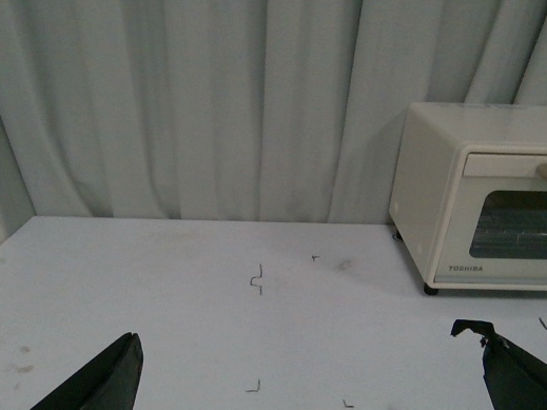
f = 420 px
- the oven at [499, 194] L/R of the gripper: right
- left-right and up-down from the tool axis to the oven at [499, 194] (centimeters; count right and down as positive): [24.2, 10.6]
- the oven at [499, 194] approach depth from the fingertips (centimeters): 34.0
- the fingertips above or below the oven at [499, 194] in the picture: below
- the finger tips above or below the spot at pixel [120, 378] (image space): above
